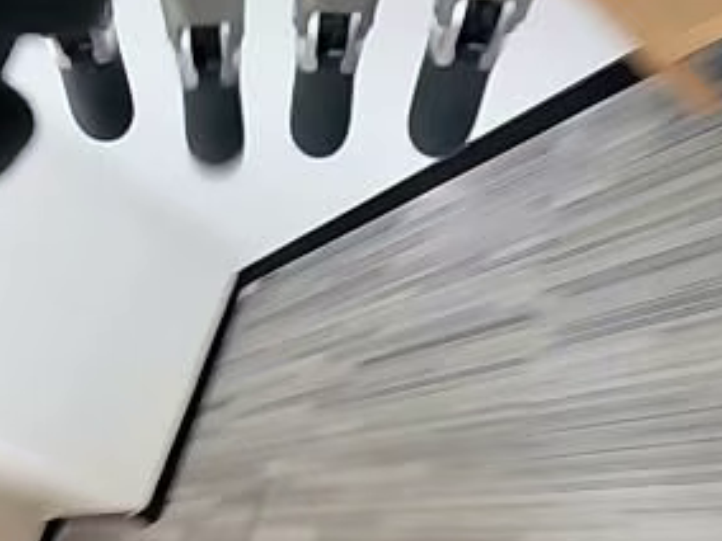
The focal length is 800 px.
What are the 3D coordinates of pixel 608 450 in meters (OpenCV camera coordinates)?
(0.247, 0.186, 0.893)

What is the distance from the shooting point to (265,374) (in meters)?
1.548

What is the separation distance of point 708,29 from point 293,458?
83.0cm

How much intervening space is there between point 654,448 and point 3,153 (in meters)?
0.867

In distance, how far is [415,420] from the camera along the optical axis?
1.140 metres

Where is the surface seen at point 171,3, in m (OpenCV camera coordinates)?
(-0.033, -0.047, 0.136)

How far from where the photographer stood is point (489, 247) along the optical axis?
1.216 m

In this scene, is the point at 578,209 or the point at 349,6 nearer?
the point at 349,6

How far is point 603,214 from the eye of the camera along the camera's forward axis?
3.552 feet

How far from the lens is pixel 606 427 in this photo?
2.991 ft

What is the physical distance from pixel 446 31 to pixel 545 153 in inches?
44.36

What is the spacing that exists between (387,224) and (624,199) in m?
0.491

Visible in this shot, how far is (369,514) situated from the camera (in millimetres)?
1113

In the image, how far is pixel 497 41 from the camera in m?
0.148

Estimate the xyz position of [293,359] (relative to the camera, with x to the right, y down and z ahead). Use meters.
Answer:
(-0.126, 0.166, 1.495)

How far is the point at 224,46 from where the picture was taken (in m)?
0.156

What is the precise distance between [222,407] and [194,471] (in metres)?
0.139

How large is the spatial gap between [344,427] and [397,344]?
0.505ft

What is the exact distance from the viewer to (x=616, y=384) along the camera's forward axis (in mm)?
929
